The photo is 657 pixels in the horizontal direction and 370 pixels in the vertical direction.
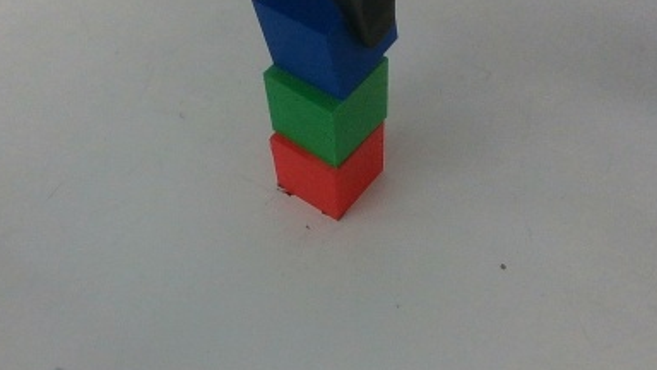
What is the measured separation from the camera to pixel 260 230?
0.481 meters

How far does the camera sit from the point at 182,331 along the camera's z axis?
440mm

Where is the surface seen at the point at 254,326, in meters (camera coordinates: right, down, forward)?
(-0.043, 0.082, 0.442)

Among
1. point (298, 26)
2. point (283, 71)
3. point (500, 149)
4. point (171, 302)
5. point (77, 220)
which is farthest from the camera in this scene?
point (500, 149)

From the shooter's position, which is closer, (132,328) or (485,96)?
(132,328)

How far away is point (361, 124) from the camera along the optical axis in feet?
1.446

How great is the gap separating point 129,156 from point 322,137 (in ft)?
0.515

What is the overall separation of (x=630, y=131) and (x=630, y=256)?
9.8cm

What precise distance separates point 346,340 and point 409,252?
70mm

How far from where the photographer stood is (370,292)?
0.456 m

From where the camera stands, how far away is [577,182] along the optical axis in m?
0.503

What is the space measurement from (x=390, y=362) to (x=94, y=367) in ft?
0.550

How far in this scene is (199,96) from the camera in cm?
54.9

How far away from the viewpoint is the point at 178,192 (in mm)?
499

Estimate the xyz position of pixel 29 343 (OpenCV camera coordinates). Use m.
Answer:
(-0.174, 0.092, 0.436)

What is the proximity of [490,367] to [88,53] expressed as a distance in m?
0.365

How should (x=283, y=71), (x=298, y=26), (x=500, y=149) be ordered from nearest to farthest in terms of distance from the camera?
(x=298, y=26), (x=283, y=71), (x=500, y=149)

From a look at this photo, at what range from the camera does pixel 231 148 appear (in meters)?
0.521

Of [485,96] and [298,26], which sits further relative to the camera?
[485,96]

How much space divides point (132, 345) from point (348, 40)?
210 mm

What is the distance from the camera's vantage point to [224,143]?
0.524 m

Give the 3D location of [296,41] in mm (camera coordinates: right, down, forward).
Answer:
(-16, -71, 390)
